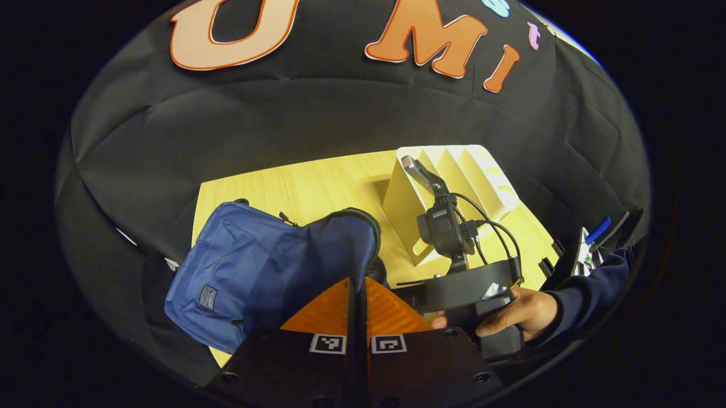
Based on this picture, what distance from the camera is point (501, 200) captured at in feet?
1.494

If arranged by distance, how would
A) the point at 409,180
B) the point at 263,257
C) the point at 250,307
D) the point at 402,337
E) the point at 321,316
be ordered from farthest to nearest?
the point at 409,180 → the point at 263,257 → the point at 250,307 → the point at 321,316 → the point at 402,337

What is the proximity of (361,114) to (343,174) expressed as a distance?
0.227 m

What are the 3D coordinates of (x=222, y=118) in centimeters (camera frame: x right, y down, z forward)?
(-35.3, -24.7, 37.1)

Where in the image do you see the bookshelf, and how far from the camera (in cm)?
[453, 185], 49.3 cm

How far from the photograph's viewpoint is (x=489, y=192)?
487 millimetres

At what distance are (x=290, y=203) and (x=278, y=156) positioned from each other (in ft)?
0.623

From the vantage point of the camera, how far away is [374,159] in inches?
28.72

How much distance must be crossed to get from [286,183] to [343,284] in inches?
20.91

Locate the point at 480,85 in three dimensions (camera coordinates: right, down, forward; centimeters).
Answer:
(47.8, -52.7, 55.4)

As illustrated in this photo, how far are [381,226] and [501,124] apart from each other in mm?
1031

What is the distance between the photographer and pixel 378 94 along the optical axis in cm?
50.1

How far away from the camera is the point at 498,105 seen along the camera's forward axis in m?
0.705

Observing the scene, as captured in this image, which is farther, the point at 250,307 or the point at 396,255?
the point at 396,255

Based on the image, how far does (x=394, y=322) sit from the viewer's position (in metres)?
0.083

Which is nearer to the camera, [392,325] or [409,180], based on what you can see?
[392,325]

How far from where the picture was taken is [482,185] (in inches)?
19.91

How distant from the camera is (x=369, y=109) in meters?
0.543

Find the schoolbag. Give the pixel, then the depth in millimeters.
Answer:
(265, 271), 309 millimeters
